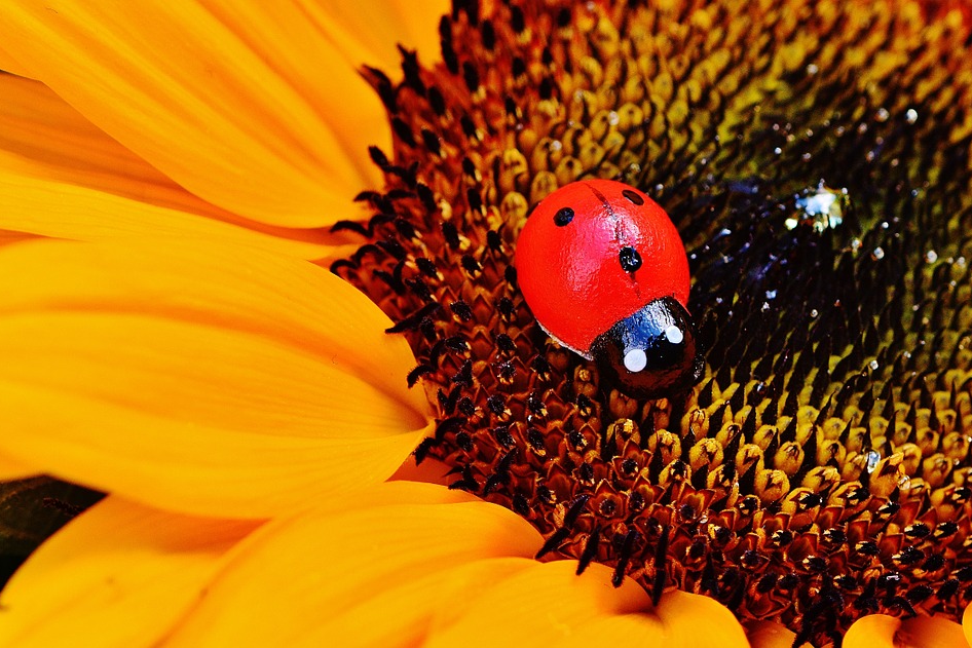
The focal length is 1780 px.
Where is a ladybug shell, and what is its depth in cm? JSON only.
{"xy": [597, 259], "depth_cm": 15.3}
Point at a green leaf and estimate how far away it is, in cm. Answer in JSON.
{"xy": [12, 515], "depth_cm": 13.6}
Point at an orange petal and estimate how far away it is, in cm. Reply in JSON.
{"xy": [170, 374], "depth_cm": 12.9}
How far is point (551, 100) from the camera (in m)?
0.173
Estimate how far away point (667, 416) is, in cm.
15.5
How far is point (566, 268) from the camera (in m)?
0.152
